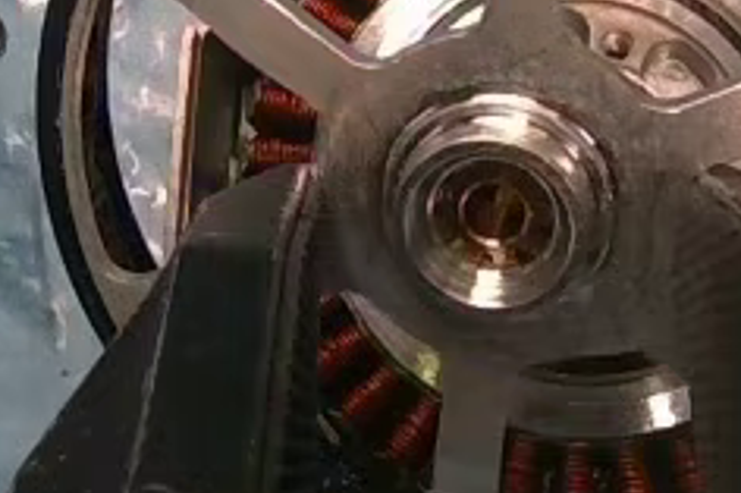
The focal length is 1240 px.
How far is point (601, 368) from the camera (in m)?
0.106
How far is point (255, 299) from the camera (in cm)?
7.5
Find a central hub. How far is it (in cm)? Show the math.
Position in the image: (497, 196)
Endpoints: (409, 251), (590, 138)
Size in the image = √((590 − 409)² + (251 − 138)²) = 213 px
True size ≈ 1.7 cm
Distance from the camera = focal length × true size / size in the image = 1240 × 1.7 / 213 = 9.9 cm
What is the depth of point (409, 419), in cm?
10.9
